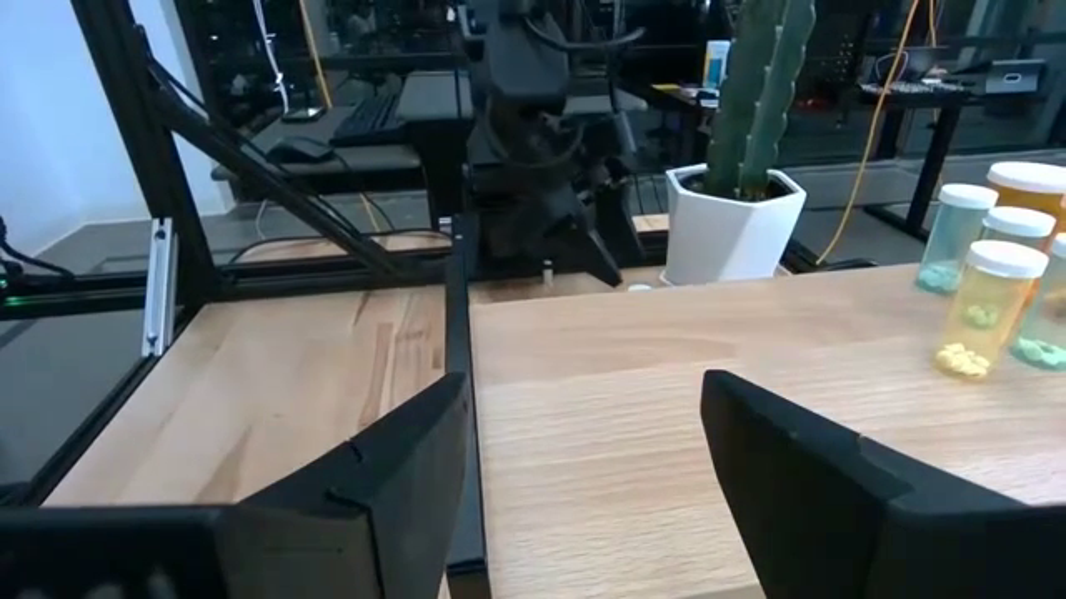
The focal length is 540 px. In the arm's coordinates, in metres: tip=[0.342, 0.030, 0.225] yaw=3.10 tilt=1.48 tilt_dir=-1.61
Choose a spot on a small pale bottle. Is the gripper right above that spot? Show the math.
Small pale bottle: pixel (1005, 265)
Where the gripper would land: below the image
Offset right in the image ≈ 0.181 m
Offset up in the image ≈ 0.117 m
Image right, in the arm's axes = (cos(yaw), sin(yaw)) = (cos(3.10), sin(3.10)) = (-0.999, 0.042)
Image up, in the arm's axes = (-sin(yaw), cos(yaw)) = (-0.042, -0.999)
Move = offset right × image right + offset up × image up = 0.181 × (-0.999, 0.042) + 0.117 × (-0.042, -0.999) = (-0.186, -0.109) m
New position = tip + move = (0.342, 0.030) + (-0.186, -0.109) = (0.156, -0.079) m
Distance to move = √((-0.186)² + (-0.109)²) = 0.216 m
Lined up (within 0.02 m)? 0.216 ≥ 0.02, so no
